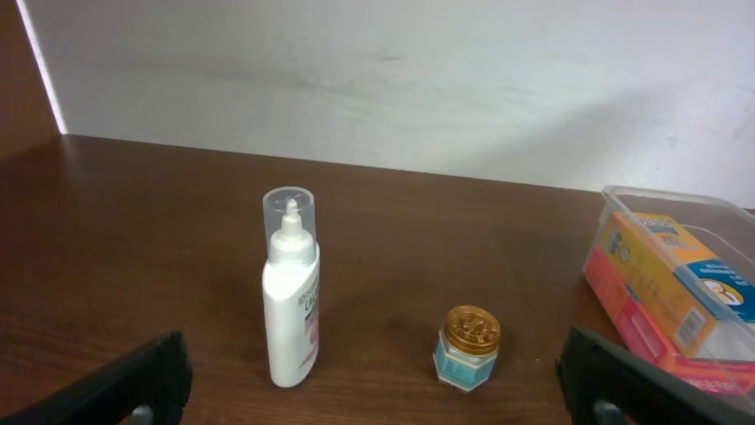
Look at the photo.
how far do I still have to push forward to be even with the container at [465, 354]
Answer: 12.3 cm
